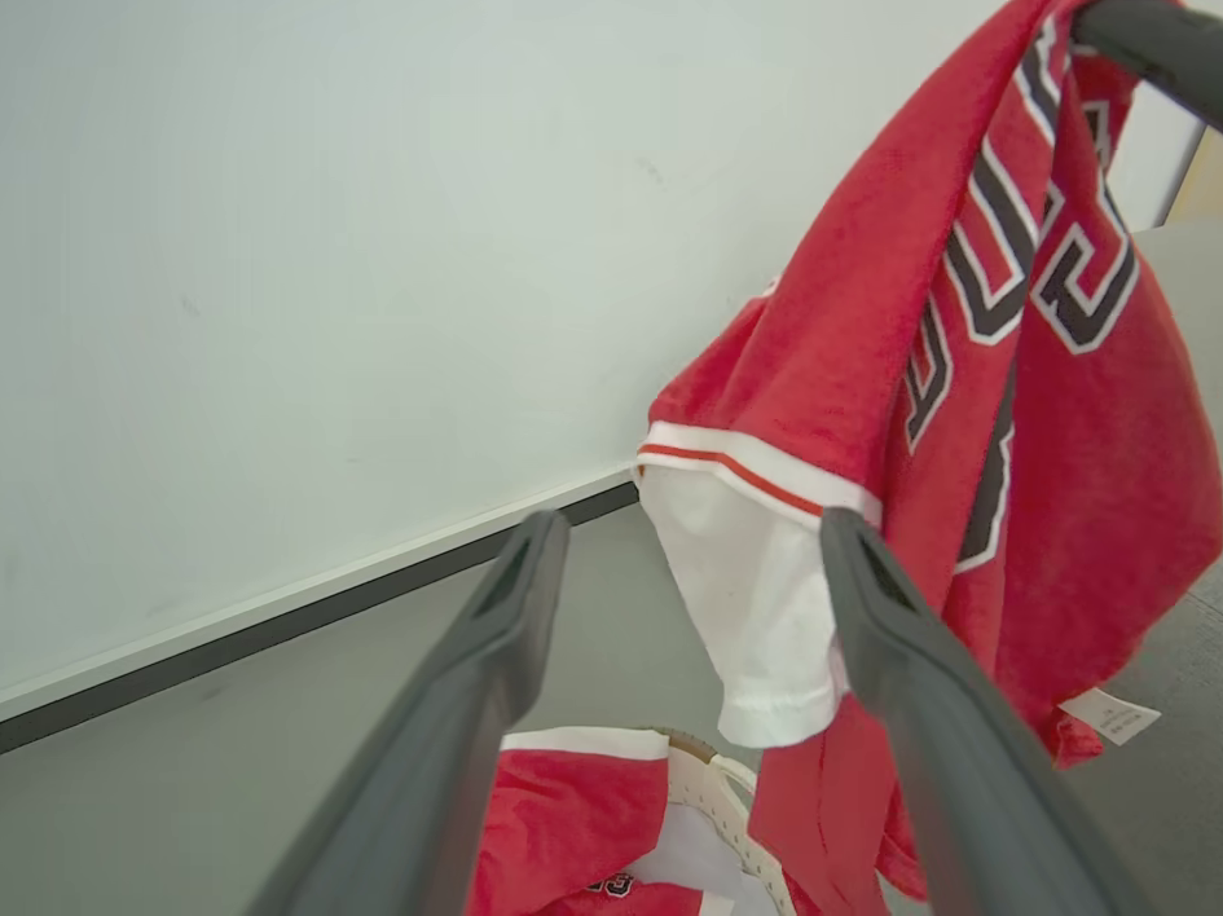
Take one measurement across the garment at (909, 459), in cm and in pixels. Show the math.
Real size ≈ 17.1 cm
Edge pixels: (650, 516), (1196, 396)
Size in the image = √((1196 − 650)² + (516 − 396)²) = 559 px
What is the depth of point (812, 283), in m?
0.179
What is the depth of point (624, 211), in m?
0.657
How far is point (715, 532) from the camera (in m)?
0.201
